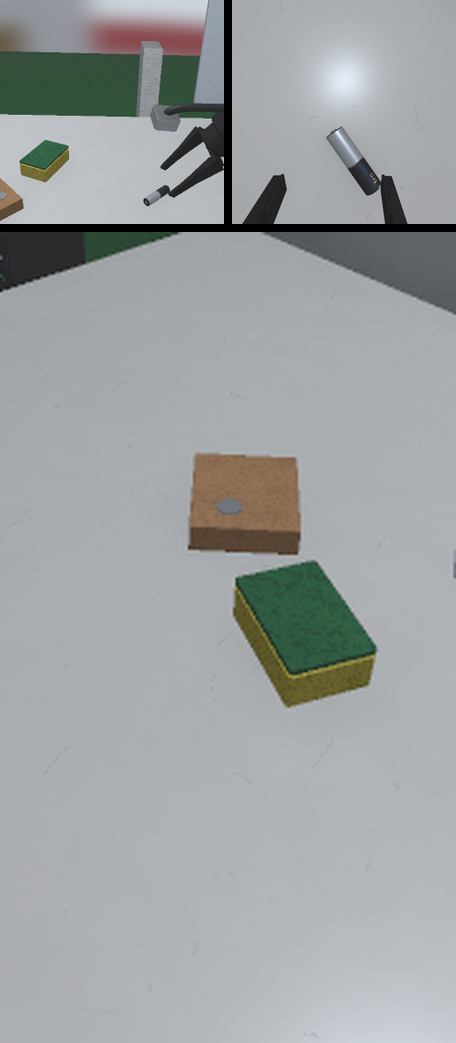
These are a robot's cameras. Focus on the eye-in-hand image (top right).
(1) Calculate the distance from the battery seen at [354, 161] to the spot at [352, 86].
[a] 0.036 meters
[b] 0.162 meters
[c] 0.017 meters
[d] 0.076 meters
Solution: [d]
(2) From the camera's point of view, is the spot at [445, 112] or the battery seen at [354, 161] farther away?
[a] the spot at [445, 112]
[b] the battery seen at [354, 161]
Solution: [a]
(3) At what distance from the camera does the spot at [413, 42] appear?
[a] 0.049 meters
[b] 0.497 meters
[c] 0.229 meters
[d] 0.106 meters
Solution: [c]
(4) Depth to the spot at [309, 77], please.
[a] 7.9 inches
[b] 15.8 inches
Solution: [a]
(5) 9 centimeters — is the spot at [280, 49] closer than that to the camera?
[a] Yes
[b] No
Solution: [b]
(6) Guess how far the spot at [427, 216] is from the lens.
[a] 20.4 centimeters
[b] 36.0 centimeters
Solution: [a]
